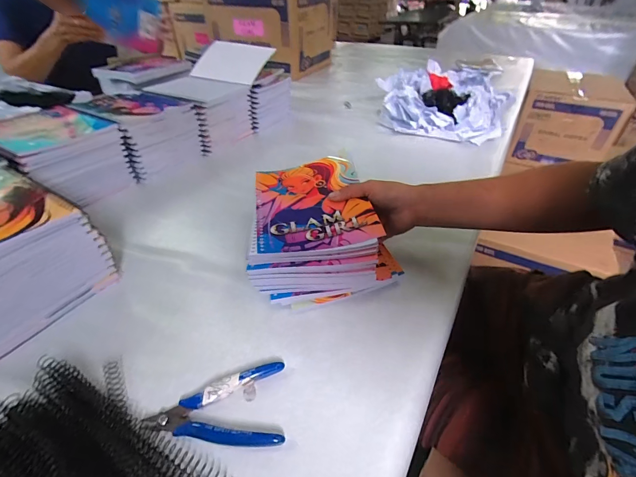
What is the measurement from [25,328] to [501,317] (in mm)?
592

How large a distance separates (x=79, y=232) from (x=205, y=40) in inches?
65.83

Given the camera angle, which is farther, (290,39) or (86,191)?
(290,39)

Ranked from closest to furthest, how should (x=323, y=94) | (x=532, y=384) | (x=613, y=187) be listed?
(x=613, y=187) < (x=532, y=384) < (x=323, y=94)

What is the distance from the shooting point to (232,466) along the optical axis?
0.823 ft

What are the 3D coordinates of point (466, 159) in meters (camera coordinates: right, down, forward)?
(0.359, -0.191, 0.764)

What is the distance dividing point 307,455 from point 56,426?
19.6 centimetres

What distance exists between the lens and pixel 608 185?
0.292m

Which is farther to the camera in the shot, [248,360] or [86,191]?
[86,191]

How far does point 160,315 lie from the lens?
14.41 inches

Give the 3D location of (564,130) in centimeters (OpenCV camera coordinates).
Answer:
(94.0, -41.4, 120.6)

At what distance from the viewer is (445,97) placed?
2.592 ft

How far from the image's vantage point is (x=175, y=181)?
621mm

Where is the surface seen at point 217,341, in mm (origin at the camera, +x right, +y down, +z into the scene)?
(-108, 111, 339)

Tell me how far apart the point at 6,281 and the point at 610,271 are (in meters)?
1.263

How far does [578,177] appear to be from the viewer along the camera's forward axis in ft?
1.139

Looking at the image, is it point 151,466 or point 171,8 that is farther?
point 171,8

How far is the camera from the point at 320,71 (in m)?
1.318

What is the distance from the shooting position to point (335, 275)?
35.8cm

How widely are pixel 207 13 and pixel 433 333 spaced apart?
143.8cm

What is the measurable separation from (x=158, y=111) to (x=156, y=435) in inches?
21.90

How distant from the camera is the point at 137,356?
323 millimetres

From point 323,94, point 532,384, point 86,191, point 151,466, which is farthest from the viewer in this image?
point 323,94
